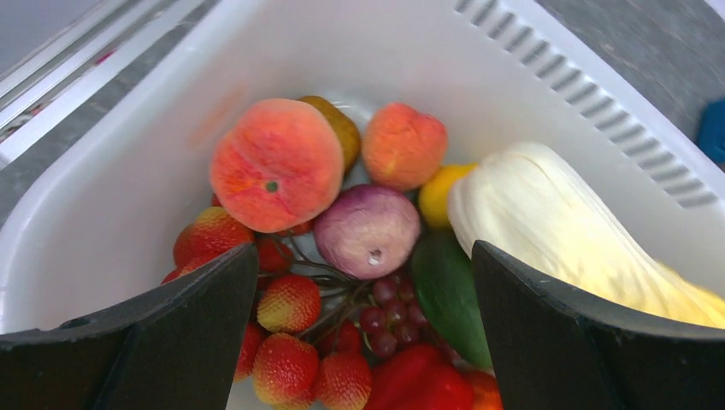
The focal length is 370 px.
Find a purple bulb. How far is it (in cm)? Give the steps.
Position in the image: (367, 231)
Edges: (335, 266), (404, 195)
Span in pixels = sqrt((404 - 335)**2 + (266 - 195)**2) = 99 px
Physical span ~ 6.8 cm
Distance from the camera = focal length * physical span / span in pixels = 370 * 6.8 / 99 = 25.4 cm
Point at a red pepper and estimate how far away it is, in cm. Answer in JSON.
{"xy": [419, 384], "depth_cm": 22.9}
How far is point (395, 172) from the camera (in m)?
0.265
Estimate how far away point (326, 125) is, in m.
0.212
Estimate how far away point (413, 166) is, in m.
0.263
